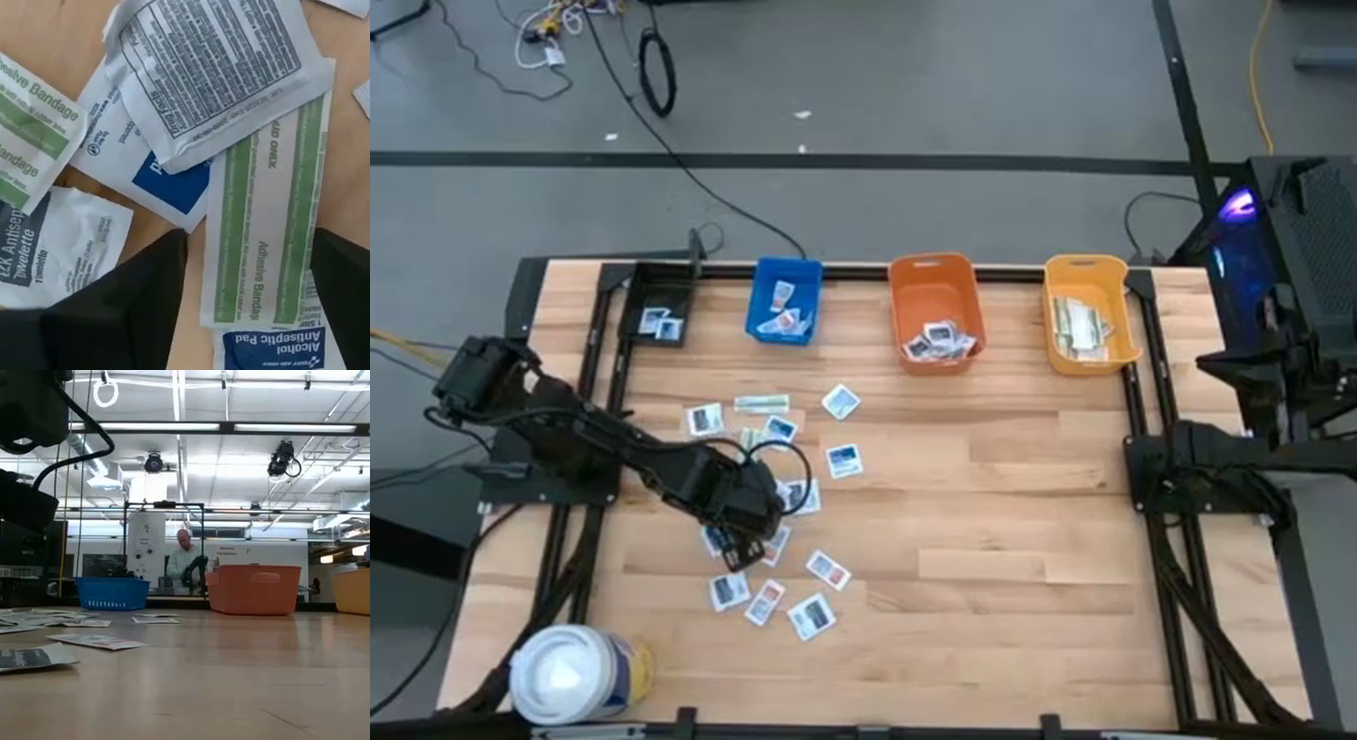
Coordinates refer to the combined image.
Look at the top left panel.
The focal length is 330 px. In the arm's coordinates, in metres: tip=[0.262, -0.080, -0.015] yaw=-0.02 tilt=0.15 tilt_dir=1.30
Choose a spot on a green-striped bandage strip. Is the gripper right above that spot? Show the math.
Green-striped bandage strip: at (268, 210)
Where the gripper would land: (250, 245)
Offset right in the image: about 0.005 m
Offset up in the image: about 0.013 m
Image right, in the arm's axes = (cos(yaw), sin(yaw)) = (cos(-0.02), sin(-0.02)) = (1.000, -0.020)
Image up, in the arm's axes = (-sin(yaw), cos(yaw)) = (0.020, 1.000)
Move = offset right * image right + offset up * image up = 0.005 * (1.000, -0.020) + 0.013 * (0.020, 1.000) = (0.005, 0.013) m
New position = tip + move = (0.262, -0.080) + (0.005, 0.013) = (0.267, -0.067) m
Distance to move = sqrt(0.005^2 + 0.013^2) = 0.014 m
Lined up (within 0.02 m)? 0.014 < 0.02, so yes
